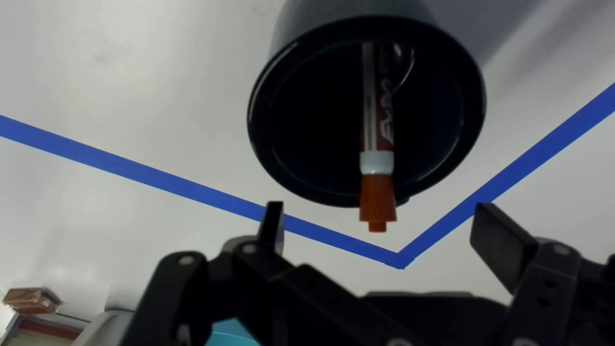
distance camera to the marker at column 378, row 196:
6.7 in
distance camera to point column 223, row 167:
11.9 in
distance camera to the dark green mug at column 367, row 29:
5.0 in
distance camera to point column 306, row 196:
7.2 in
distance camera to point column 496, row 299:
17.6 in
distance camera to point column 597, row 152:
10.9 in
